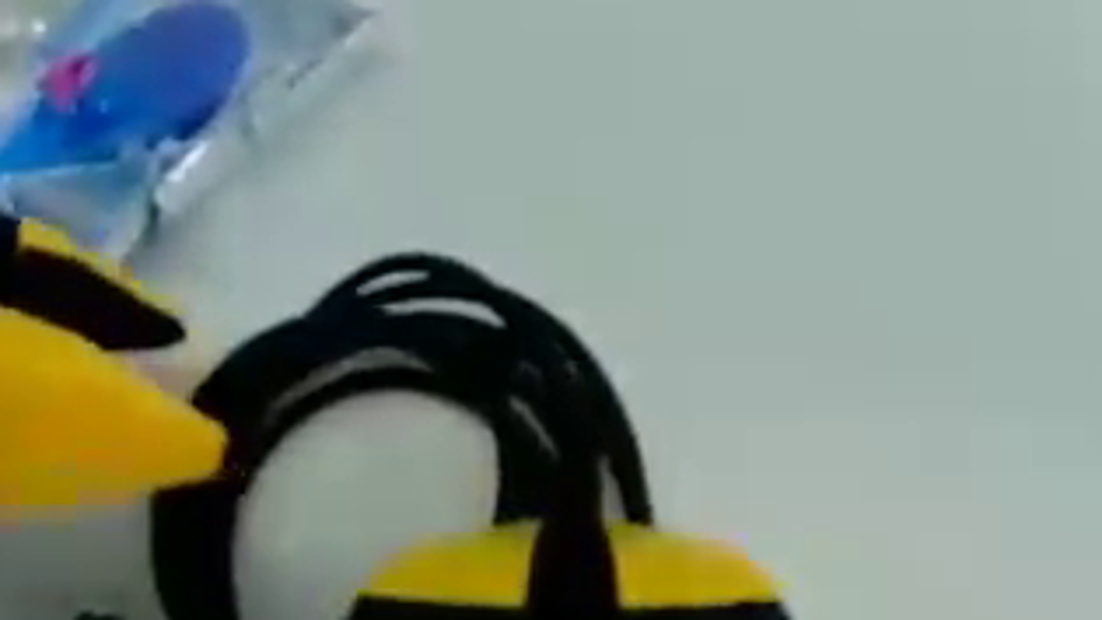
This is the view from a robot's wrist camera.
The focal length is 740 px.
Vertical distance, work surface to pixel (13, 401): 76 mm
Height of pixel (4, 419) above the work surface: 75 mm
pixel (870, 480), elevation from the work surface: 0 mm
